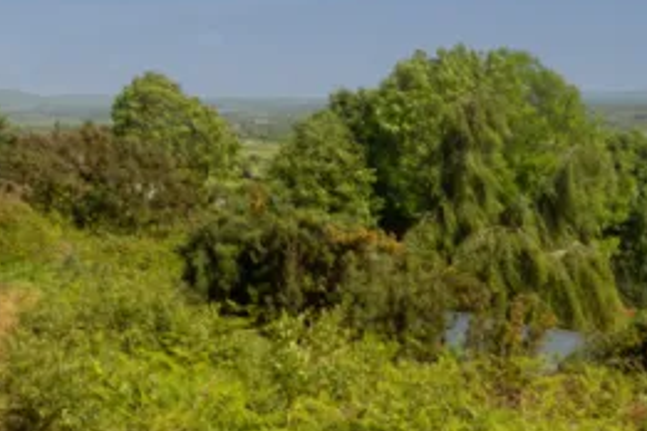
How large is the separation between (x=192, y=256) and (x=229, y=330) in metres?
4.06

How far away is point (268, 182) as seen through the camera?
93.8 feet

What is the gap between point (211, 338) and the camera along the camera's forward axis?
8.69 meters

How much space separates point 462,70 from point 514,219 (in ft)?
48.2

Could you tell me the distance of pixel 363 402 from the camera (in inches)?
237

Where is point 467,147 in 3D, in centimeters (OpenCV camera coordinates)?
(299, -141, 1892)

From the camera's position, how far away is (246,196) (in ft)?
60.9

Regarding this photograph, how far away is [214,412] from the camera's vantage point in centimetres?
614

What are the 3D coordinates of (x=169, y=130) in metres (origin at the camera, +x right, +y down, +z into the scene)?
(-6.31, -3.54, 38.23)

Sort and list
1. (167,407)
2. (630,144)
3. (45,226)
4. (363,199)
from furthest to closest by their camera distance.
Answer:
(630,144), (363,199), (45,226), (167,407)

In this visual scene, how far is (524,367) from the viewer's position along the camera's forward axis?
794 cm

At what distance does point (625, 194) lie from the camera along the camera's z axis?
109ft

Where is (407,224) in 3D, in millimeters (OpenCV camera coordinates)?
(2644, 266, 28522)

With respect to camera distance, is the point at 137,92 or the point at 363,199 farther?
the point at 137,92

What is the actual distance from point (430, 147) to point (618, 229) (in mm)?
11663

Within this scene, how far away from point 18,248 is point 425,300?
7349 millimetres

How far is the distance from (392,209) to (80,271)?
15.5 m

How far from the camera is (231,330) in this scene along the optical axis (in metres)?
9.39

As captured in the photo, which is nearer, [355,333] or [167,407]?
[167,407]

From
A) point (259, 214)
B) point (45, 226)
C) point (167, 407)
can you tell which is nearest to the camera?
point (167, 407)

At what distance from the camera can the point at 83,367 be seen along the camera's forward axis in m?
7.37

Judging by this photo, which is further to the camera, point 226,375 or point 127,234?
point 127,234

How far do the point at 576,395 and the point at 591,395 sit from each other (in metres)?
0.91
